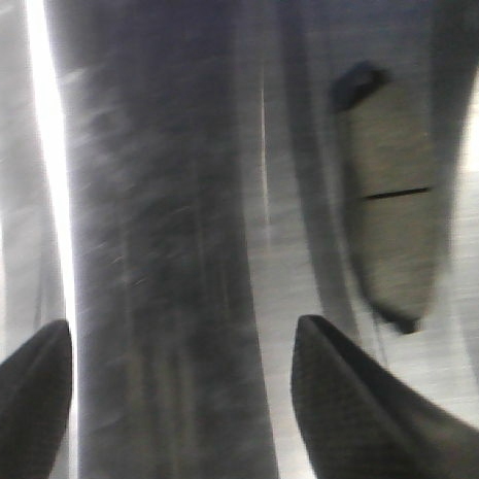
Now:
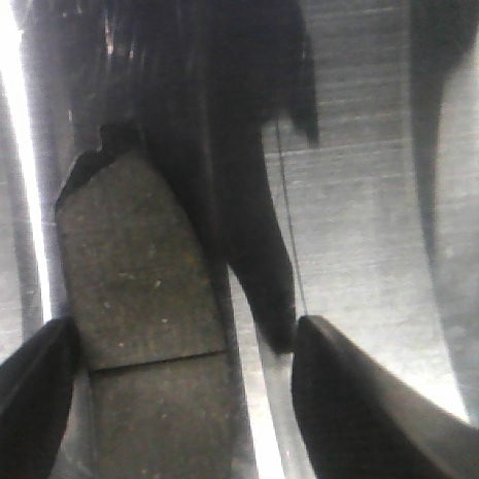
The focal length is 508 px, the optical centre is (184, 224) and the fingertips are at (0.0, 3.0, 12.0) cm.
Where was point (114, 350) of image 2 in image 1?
[377, 185]
